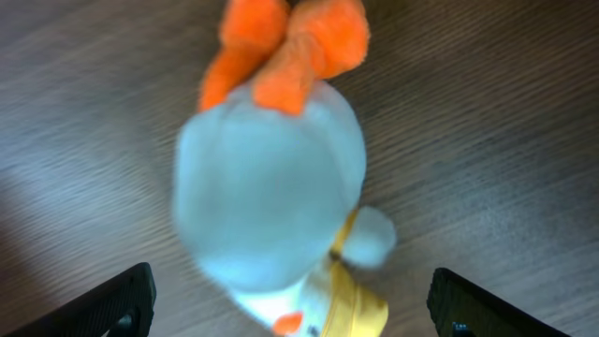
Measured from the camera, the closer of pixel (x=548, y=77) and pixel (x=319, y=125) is pixel (x=319, y=125).
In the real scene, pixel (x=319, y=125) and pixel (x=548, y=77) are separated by 13.8 centimeters, point to point.
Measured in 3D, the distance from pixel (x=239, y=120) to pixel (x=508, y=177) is 15.4 centimeters.
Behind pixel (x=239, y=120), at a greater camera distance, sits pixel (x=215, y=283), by 7.5 centimeters.
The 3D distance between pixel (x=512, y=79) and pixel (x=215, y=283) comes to 19.4 centimeters.
